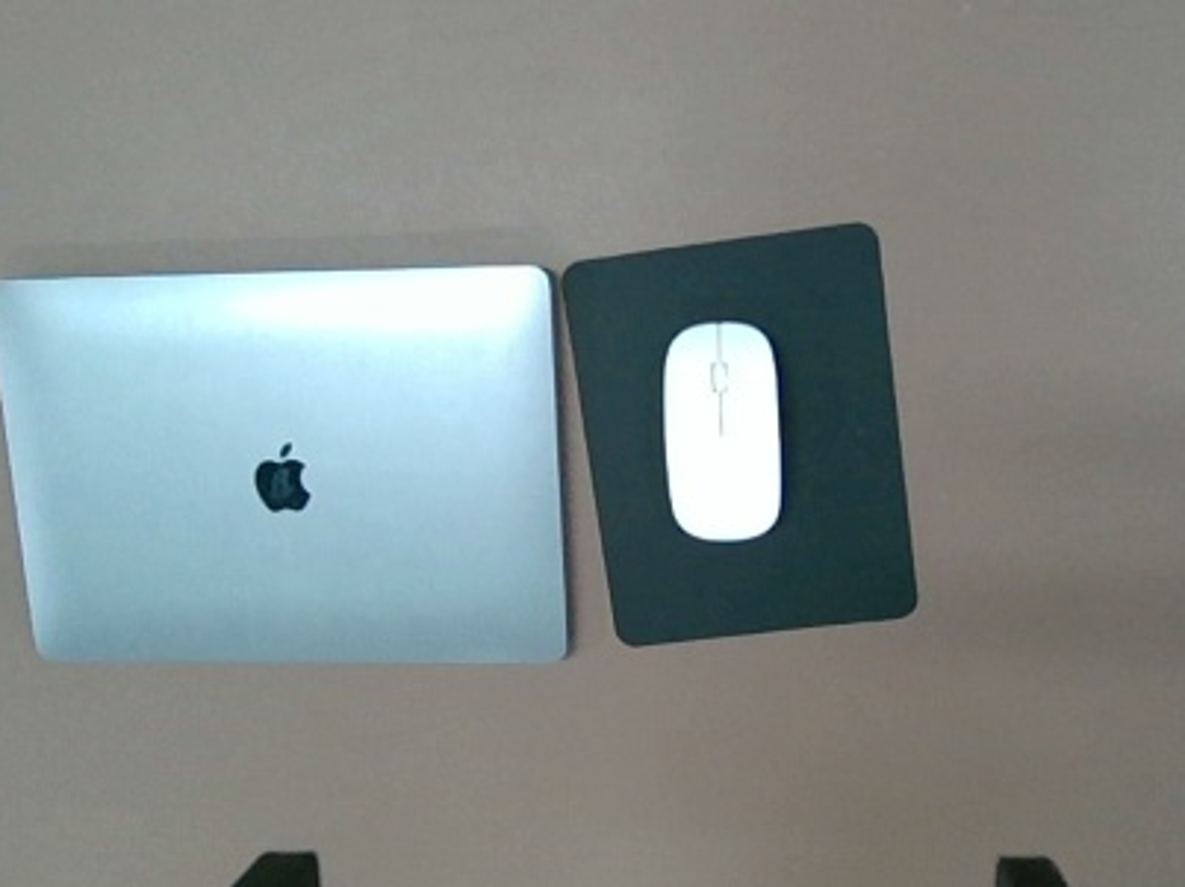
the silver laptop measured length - 304 mm
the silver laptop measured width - 209 mm
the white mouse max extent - 112 mm
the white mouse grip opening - 58 mm
